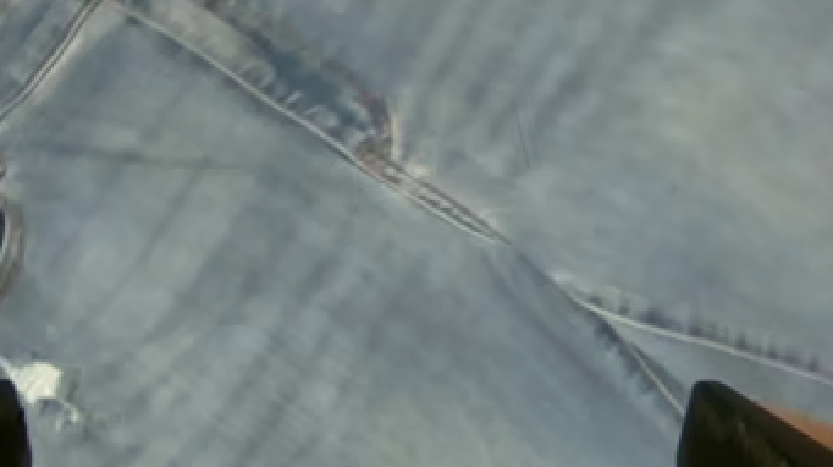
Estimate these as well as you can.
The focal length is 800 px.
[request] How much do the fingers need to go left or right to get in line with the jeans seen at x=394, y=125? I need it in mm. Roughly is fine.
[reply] right by 15 millimetres
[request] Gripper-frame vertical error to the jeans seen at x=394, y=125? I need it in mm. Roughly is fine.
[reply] down by 82 millimetres
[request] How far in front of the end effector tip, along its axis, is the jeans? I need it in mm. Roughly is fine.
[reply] ~261 millimetres
